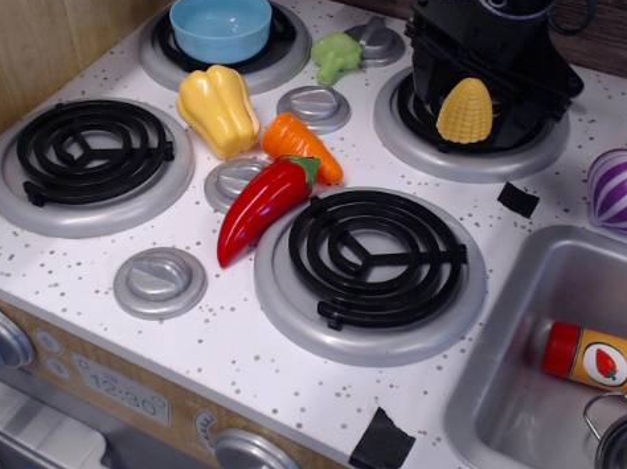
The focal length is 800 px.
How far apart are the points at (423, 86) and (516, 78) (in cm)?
5.8
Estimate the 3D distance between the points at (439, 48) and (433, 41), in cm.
0.7
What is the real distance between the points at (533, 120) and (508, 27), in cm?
6.3
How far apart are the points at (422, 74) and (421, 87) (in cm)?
1.4
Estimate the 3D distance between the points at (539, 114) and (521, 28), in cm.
5.8
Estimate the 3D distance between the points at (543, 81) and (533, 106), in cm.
1.6
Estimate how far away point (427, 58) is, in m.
0.448
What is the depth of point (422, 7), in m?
0.433
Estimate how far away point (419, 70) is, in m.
0.462
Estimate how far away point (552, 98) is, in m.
0.434
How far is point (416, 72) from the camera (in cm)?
46.6
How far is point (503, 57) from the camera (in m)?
0.414
